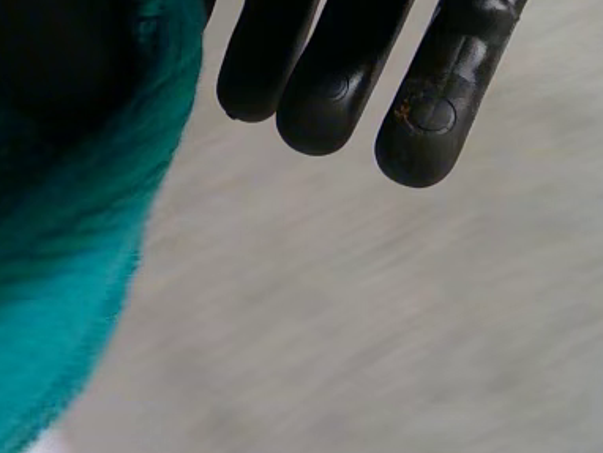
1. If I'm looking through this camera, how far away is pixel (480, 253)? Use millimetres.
~576 mm
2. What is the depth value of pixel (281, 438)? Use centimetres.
~58.8 cm
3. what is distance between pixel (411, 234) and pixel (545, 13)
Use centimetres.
~23.1 cm
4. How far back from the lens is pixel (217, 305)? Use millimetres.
~585 mm
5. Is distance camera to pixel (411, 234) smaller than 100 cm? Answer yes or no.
yes
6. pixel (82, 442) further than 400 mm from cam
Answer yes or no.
yes
